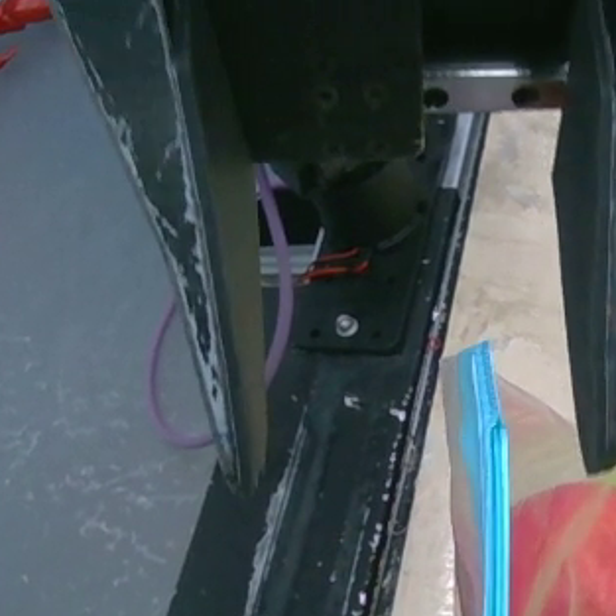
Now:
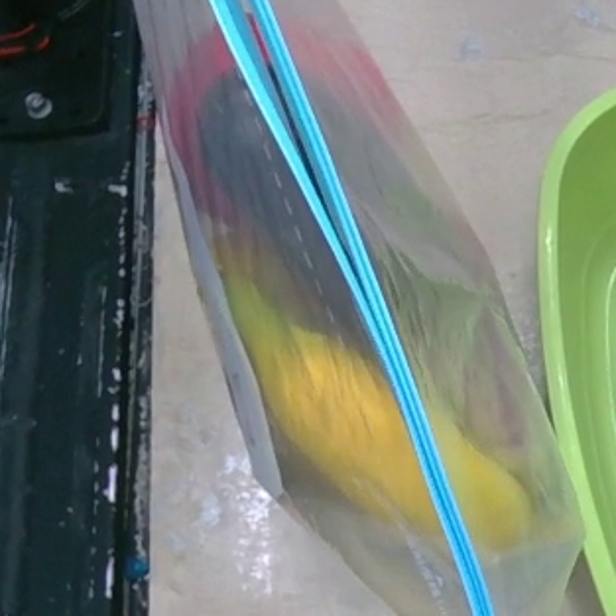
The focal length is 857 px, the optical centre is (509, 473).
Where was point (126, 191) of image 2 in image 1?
[405, 416]
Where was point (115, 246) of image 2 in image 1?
[384, 470]
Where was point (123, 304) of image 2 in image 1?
[380, 528]
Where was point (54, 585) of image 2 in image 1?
out of view
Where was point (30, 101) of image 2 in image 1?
[340, 321]
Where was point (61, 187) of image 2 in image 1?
[350, 403]
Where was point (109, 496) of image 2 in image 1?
out of view
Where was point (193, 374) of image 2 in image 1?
[430, 614]
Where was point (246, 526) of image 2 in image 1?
out of view
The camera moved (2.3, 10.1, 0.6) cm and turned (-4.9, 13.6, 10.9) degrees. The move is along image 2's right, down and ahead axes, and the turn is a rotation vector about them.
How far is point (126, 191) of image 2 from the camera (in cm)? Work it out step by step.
In image 1: (405, 416)
Lens distortion: small
Without the rotation = (405, 416) rotated by (4.9, -13.6, -10.9) degrees = (170, 379)
Parallax in y = 379 - 191 = 188 px
Pixels from centre = 379 - 473 = -94 px
Depth = (focal length * move down - pixels from centre * move ahead) / parallax = (857 * 10.1 - (-94) * 0.6) / 188 = (8655.7 - (-56.4)) / 188 = 8712.1 / 188 = 46.3 cm
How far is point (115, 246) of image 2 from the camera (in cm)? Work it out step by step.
In image 1: (384, 470)
Lens distortion: small
Without the rotation = (384, 470) rotated by (4.9, -13.6, -10.9) degrees = (160, 440)
Parallax in y = 440 - 246 = 194 px
Pixels from centre = 440 - 473 = -33 px
Depth = (focal length * move down - pixels from centre * move ahead) / parallax = (857 * 10.1 - (-33) * 0.6) / 194 = (8655.7 - (-19.8)) / 194 = 8675.5 / 194 = 44.7 cm
